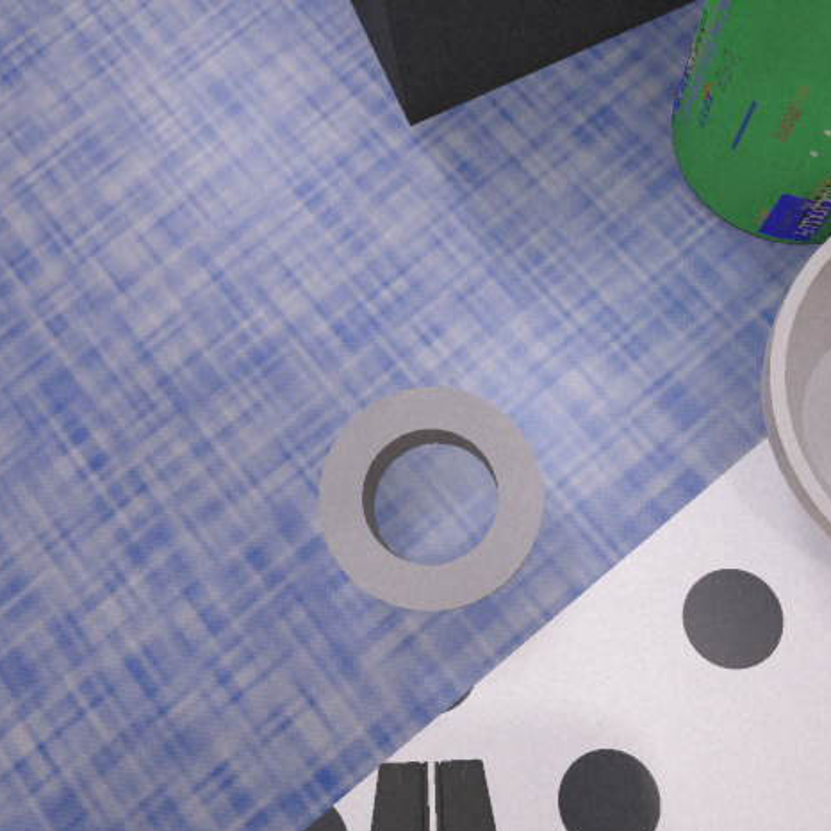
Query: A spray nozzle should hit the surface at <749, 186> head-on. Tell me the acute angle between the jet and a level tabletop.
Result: around 0 deg
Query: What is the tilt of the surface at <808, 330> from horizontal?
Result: around 60 deg
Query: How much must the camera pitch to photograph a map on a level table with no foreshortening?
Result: around 14 deg
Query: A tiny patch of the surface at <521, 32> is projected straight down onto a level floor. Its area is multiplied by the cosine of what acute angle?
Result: around 90 deg
